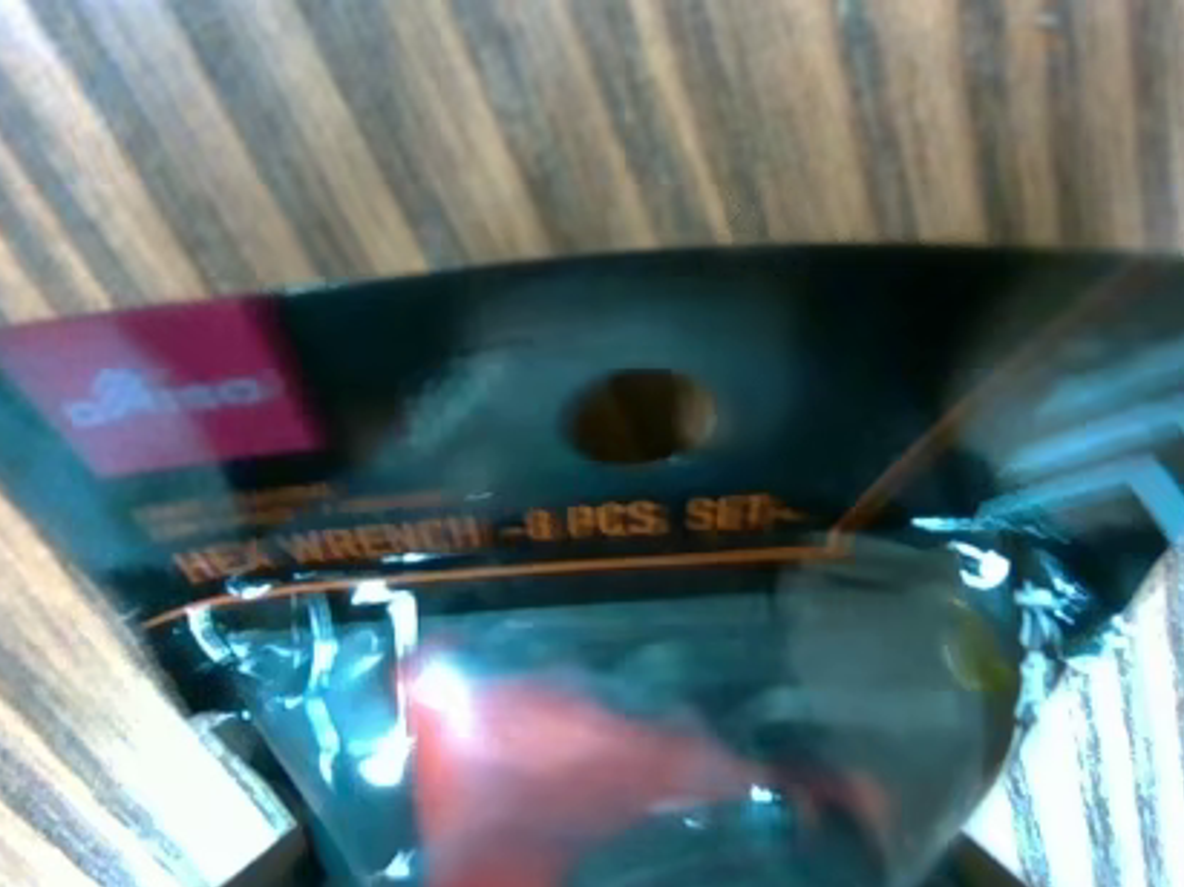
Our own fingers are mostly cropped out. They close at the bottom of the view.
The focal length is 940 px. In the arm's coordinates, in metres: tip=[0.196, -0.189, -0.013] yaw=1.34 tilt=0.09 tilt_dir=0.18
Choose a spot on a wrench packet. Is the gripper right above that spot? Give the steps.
Wrench packet: at (635, 545)
Going straight down, the gripper lands at: (616, 832)
Gap right in the picture ≈ 0.001 m
Gap up in the picture ≈ 0.041 m
Picture right, in the arm's axes = (cos(yaw), sin(yaw)) = (cos(1.34), sin(1.34)) = (0.229, 0.973)
Picture up, in the arm's axes = (-sin(yaw), cos(yaw)) = (-0.973, 0.229)
Move = gap right × picture right + gap up × picture up = 0.001 × (0.229, 0.973) + 0.041 × (-0.973, 0.229) = (-0.040, 0.010) m
New position = tip + move = (0.196, -0.189) + (-0.040, 0.010) = (0.156, -0.179) m
Length of the move = √((-0.040)² + 0.010²) = 0.041 m
Lined up (within 0.02 m)? 0.041 ≥ 0.02, so no
